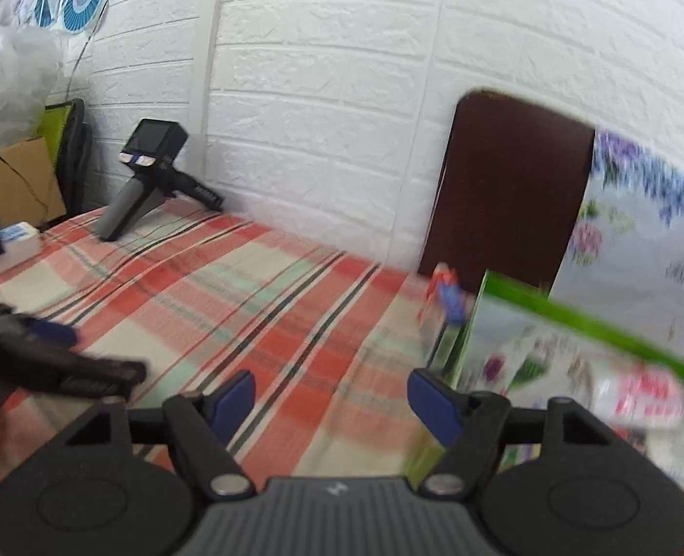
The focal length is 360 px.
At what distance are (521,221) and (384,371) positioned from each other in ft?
0.789

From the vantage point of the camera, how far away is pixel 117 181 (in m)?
0.620

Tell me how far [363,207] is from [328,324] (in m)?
0.185

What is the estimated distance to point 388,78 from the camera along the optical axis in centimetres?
39.4

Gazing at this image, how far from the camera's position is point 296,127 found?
0.460 metres

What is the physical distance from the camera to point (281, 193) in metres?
0.506

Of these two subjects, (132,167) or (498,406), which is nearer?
(498,406)

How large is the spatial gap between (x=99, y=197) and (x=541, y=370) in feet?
2.782

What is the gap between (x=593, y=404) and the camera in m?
0.229

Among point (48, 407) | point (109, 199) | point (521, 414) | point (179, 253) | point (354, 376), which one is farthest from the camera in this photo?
point (109, 199)

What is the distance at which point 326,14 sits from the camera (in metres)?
0.383

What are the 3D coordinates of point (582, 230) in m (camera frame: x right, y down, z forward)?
(0.281, -0.058, 0.355)

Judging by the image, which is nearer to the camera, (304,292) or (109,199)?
(304,292)

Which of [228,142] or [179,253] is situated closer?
[179,253]

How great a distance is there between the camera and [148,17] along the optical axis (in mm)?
461

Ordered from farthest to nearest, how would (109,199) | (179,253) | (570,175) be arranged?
(109,199) → (179,253) → (570,175)

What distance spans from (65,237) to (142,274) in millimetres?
180

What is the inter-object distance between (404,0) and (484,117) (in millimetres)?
181

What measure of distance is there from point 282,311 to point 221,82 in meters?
0.371

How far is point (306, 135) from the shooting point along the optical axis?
1.511ft

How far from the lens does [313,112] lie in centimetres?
44.5

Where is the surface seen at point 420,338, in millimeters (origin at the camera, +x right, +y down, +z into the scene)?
(80, 60, 358)

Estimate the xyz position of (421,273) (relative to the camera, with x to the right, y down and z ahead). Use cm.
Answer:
(10.3, -0.6, 46.3)
